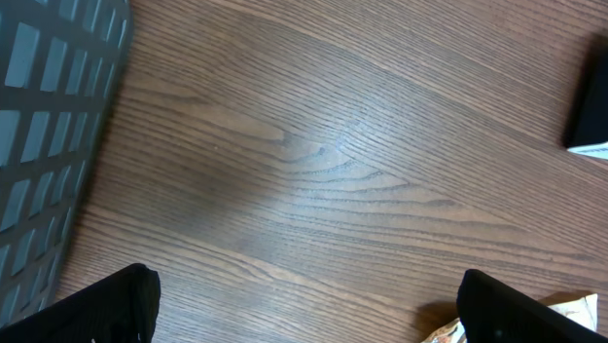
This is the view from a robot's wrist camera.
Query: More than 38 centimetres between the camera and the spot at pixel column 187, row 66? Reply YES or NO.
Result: NO
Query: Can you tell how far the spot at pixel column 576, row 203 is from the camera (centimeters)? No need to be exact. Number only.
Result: 34
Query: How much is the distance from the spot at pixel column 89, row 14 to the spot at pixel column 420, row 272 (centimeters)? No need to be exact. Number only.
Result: 34
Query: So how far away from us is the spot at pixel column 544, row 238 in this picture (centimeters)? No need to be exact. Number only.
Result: 34
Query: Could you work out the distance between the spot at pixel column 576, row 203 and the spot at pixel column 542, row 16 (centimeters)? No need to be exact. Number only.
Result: 20
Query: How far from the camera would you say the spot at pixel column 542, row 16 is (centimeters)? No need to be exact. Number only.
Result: 31
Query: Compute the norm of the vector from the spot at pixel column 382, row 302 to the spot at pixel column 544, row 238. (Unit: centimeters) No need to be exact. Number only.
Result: 19
